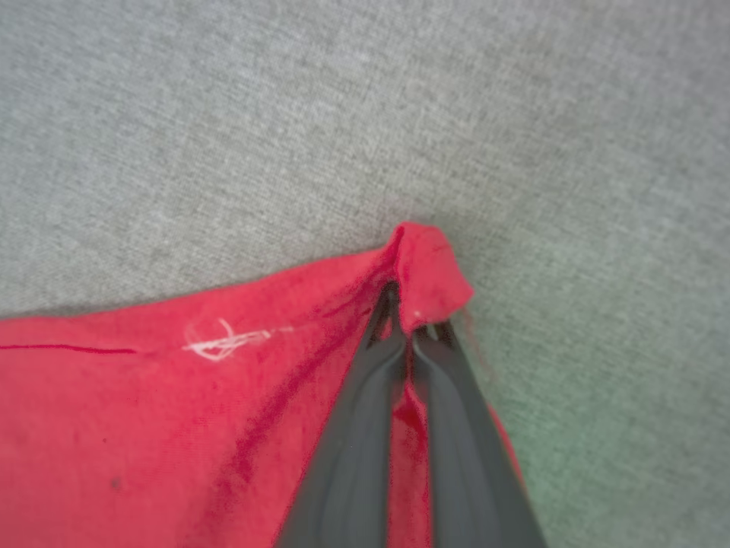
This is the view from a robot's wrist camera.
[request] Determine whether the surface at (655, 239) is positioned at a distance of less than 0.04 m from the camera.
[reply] no
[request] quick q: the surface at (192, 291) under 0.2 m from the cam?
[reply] yes
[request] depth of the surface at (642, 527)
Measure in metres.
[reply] ~0.10 m
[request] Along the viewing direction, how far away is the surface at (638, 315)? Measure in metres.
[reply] ~0.09 m
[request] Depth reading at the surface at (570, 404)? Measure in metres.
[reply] ~0.09 m
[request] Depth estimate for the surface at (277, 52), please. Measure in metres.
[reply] ~0.09 m
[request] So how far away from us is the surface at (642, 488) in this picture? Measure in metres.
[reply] ~0.09 m
